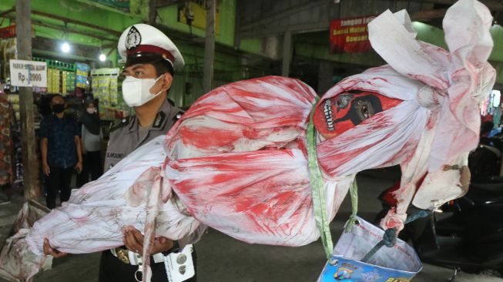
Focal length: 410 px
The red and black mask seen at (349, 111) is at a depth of 4 ft.
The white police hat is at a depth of 5 ft.
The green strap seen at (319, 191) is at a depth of 4 ft.
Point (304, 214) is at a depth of 4 ft.
